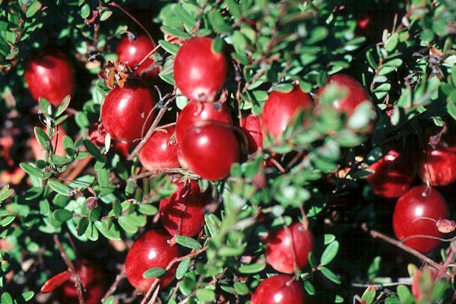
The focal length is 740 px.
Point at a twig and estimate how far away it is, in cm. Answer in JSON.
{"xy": [404, 248], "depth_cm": 21.9}
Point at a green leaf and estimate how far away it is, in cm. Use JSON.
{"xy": [252, 268], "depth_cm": 19.2}
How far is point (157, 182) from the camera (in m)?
0.197
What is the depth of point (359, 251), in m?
0.241
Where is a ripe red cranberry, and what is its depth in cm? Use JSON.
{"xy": [417, 216], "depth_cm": 21.7}
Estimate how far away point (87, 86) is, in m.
0.254
